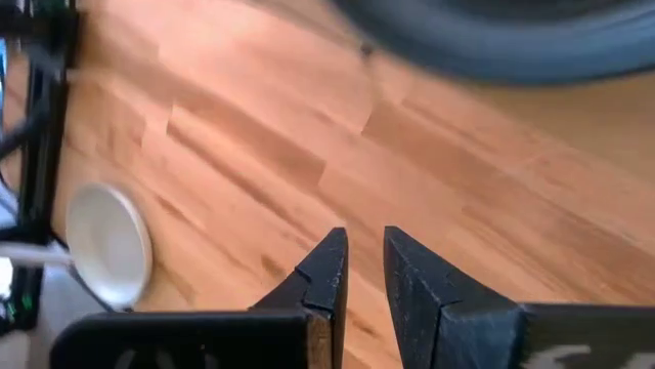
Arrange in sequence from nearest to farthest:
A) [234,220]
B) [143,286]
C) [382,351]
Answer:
[382,351] → [234,220] → [143,286]

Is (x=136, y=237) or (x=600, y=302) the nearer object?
(x=600, y=302)

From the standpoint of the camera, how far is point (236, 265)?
17.09 inches

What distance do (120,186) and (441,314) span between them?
57.2cm

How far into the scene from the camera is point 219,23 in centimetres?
38.1

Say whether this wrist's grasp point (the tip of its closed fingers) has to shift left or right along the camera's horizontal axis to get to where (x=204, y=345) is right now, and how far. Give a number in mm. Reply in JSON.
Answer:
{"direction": "left", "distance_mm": 24}

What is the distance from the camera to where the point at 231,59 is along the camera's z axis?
0.382 metres

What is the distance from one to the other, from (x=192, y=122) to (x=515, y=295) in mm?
408

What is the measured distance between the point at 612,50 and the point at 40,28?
0.662 metres

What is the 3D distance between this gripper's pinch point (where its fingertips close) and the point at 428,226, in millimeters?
225

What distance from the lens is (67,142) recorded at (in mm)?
555

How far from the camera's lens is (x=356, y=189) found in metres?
0.343

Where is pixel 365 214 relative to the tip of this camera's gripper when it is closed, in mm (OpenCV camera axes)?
(23, 11, 235)

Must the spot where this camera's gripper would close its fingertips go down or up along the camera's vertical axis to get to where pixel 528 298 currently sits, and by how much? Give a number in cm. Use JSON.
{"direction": "down", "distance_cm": 8.2}

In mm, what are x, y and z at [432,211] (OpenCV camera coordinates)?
(94, 25, 314)

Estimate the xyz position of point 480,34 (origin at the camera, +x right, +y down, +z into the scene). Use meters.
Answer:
(0.121, -0.125, 0.271)

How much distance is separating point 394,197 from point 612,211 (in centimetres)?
17.3

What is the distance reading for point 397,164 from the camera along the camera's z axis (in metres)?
0.321

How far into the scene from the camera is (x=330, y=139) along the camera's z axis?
0.346 meters

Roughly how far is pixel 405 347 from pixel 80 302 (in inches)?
29.96

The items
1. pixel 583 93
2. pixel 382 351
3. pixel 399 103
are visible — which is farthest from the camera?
pixel 382 351

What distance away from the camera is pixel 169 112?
439 mm

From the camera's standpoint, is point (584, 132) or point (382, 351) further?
point (382, 351)

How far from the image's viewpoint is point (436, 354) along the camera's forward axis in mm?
64

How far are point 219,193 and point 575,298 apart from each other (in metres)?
0.390

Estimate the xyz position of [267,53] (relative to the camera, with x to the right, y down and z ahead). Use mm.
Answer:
(-72, -144, 361)

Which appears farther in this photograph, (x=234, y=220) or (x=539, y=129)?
(x=234, y=220)
